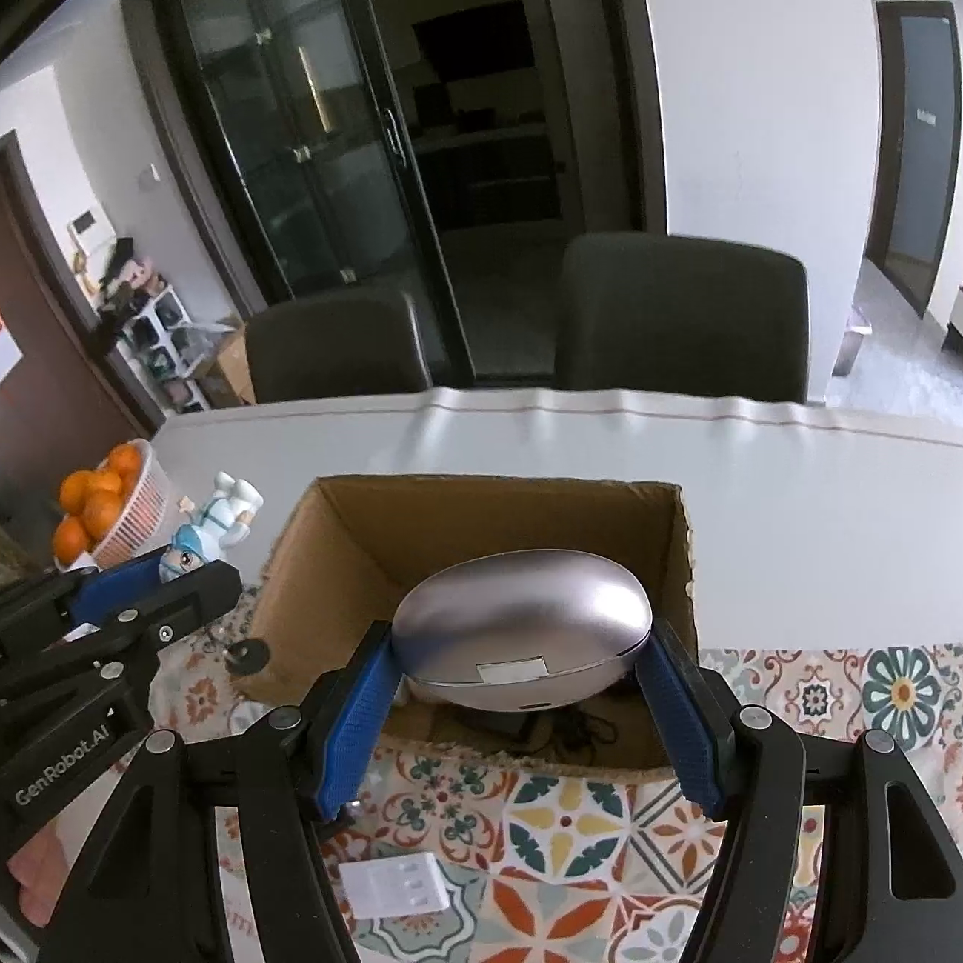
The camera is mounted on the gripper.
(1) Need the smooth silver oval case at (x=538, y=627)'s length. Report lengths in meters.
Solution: I'd put the smooth silver oval case at (x=538, y=627) at 0.058 meters.
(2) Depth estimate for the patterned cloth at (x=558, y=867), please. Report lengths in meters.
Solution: Approximately 0.246 meters.
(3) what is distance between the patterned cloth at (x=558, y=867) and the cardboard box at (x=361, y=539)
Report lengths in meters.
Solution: Best guess: 0.285 meters.
